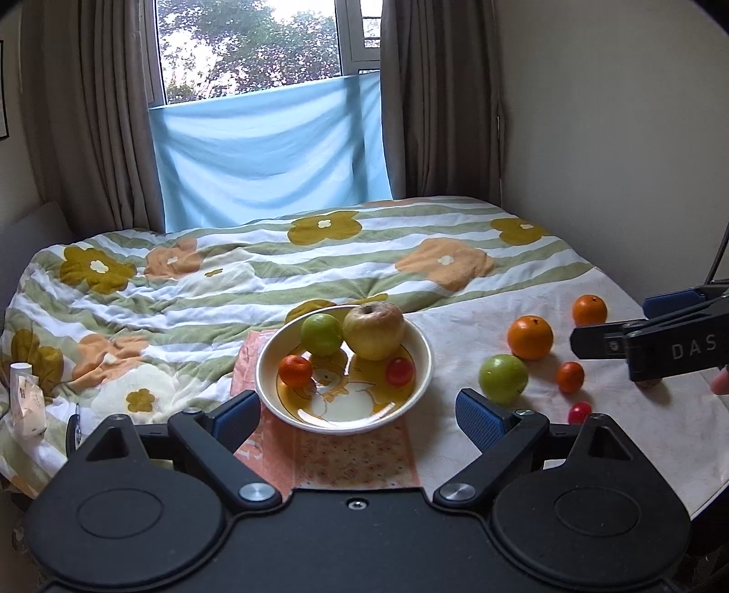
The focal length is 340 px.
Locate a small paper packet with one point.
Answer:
(27, 397)

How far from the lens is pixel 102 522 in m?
0.041

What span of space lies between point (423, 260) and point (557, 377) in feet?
2.207

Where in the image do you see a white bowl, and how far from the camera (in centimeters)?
(422, 346), 38.3 centimeters

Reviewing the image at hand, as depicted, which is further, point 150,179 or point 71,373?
point 150,179

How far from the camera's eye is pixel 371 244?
1.066 m

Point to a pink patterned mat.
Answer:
(346,455)

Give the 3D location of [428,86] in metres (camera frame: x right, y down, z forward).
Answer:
(0.311, -1.010, 1.220)

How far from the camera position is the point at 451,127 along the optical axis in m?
1.336

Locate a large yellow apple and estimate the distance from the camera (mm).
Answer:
(373, 330), 367 mm

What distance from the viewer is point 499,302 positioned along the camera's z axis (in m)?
0.491

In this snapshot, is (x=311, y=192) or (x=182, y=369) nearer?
(x=182, y=369)

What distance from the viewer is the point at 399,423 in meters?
0.335

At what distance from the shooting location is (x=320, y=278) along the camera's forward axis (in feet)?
3.087

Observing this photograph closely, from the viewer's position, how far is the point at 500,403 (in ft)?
1.057

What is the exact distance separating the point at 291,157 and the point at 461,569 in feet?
5.418

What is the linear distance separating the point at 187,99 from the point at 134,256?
2.526 ft

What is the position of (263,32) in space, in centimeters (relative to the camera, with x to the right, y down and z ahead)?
(-42.5, -128.6, 108.5)

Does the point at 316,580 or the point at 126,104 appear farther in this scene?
the point at 126,104

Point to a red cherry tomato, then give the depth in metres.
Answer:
[399, 371], 0.358 metres

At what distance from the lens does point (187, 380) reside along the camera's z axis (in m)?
0.670

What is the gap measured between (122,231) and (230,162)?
59.7 cm

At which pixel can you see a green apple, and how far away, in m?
[320, 333], 0.392 m
